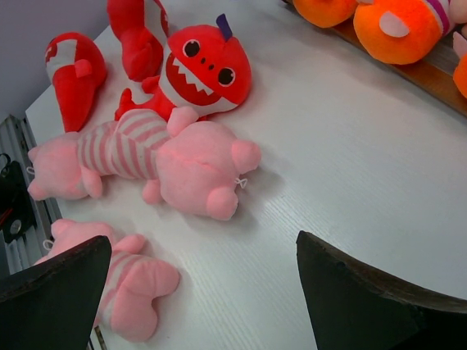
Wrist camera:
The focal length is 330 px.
The forward distance from the fingertips along the gripper's axis to the orange-footed doll at (398,30) is 8.8 inches.
The distance separating the pink striped toy at (138,279) from the fingertips is 8.9 inches.
The arm's lateral step to align the jaws with the orange-footed doll at (398,30) is 6.9 inches to the right.
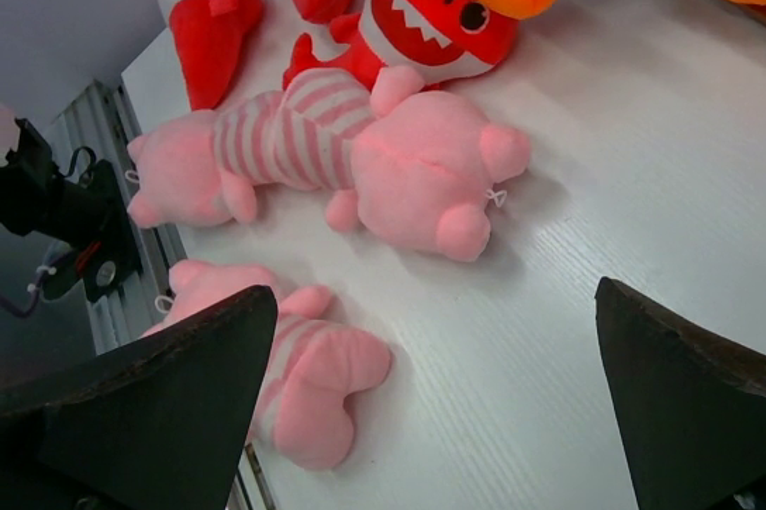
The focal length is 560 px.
The forward distance from the fingertips along the gripper's axis to the pink striped toy at (324,362) is 3.1 inches.
The arm's lateral step to align the jaws with the pink striped toy at (324,362) is 3.0 inches to the left.
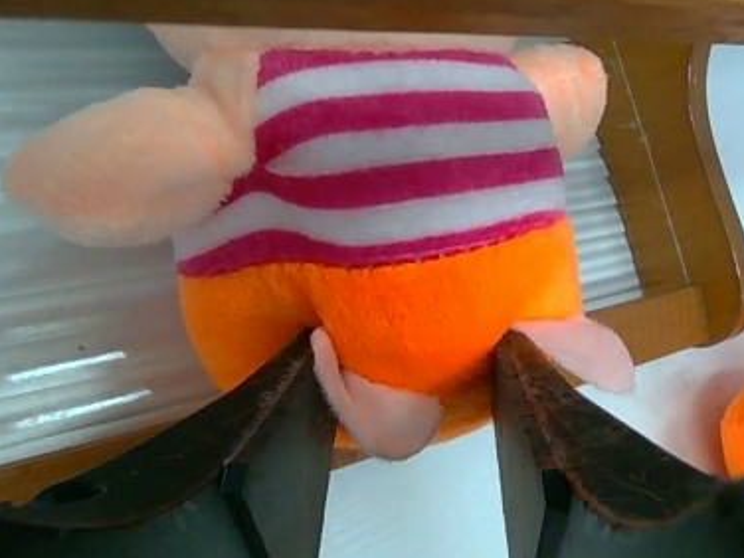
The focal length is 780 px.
The arm's lateral step to align the jaws with the orange-footed doll at (349,186) is 0.4 inches to the left.
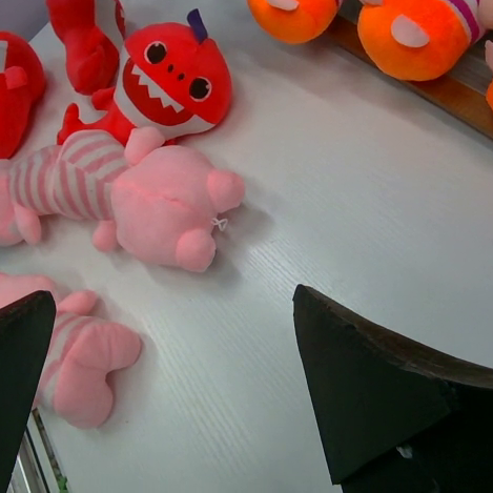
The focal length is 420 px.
The arm's lateral step to align the jaws with the pink striped toy at (90,346) is 3.0 inches to the left.
